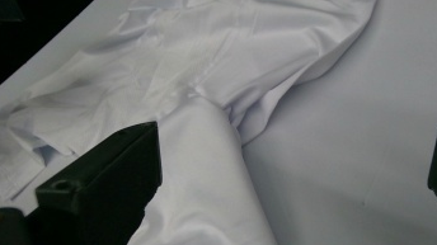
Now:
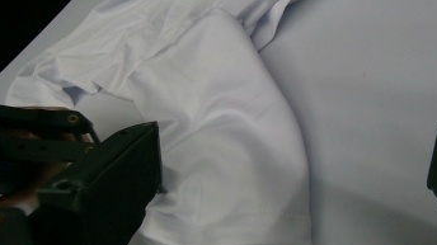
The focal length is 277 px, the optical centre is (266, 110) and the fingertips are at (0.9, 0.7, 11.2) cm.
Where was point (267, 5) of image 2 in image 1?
[259, 92]
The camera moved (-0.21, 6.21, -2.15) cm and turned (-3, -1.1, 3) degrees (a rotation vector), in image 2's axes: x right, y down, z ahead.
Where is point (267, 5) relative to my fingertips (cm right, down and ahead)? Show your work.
Same point in image 1: (259, 92)
Lens distortion: small
Without the rotation = (259, 92) rotated by (3, 1.1, -3) degrees = (263, 78)
Disparity in y = 78 - 5 = 73 px
Pixels from centre = 78 - 110 = -32 px
Depth = (focal length · move down - pixels from centre · move ahead) / disparity = (277 · 6.21 - (-32) · (-2.15)) / 73 = (1720.17 - 68.8) / 73 = 1651.37 / 73 = 22.6 cm
Right of the camera = (x - centre x) · depth / focal length = (267 - 266) · 22.6 / 277 = 0.1 cm
Down from the camera = (y - centre y) · depth / focal length = (5 - 110) · 22.6 / 277 = -8.6 cm
From the fingertips = (right, down, depth) - fingertips = (0.1, -8.6, 22.6) - (0.9, 0.7, 11.2) = (-0.8, -9.3, 11.4) cm
Would the fingertips close on that exact spot? no
